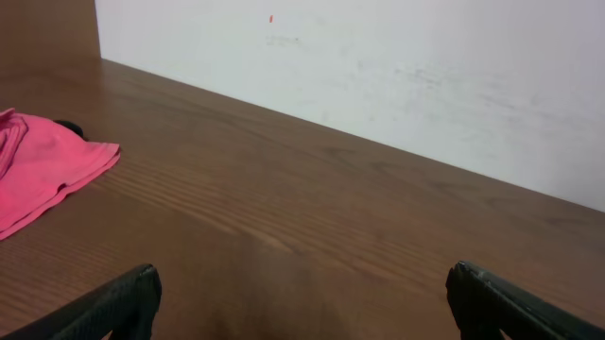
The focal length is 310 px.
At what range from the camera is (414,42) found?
0.520 metres

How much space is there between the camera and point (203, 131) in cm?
49.4

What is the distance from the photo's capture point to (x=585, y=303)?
36.6 centimetres

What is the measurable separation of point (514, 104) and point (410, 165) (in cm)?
20.6

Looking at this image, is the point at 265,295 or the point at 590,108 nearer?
the point at 265,295

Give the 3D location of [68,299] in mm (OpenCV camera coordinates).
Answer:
(-181, 99, 233)

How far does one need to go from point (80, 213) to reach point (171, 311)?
0.148m

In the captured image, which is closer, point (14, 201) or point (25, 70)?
point (14, 201)

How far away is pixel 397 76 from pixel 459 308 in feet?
1.713

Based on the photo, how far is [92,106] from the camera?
48.1 cm

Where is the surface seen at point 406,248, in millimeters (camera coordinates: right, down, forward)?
(123, 95, 373)

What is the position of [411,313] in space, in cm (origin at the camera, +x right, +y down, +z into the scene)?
(10.4, 13.9, 29.7)

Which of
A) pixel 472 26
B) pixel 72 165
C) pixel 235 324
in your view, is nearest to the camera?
pixel 235 324

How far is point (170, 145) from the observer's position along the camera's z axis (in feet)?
1.440

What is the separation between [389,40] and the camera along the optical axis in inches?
20.70

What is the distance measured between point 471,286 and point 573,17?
585 mm

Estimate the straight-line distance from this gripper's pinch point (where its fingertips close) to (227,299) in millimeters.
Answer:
197

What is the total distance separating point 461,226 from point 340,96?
1.018 feet

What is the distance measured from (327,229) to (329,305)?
0.100 metres

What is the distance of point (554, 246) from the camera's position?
45.3 centimetres

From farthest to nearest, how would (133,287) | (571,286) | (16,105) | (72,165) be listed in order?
(16,105) → (571,286) → (72,165) → (133,287)

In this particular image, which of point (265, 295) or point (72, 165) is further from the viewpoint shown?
point (72, 165)

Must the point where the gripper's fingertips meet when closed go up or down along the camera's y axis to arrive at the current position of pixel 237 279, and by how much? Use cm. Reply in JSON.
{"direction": "down", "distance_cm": 6.7}

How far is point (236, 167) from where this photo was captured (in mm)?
432

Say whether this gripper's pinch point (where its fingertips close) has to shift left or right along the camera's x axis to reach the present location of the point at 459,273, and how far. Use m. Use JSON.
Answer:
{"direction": "right", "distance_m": 0.046}

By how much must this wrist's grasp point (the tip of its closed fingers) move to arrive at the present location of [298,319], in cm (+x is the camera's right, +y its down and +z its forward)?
(-0.5, 9.5, 16.8)

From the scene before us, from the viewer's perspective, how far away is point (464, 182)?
559 mm
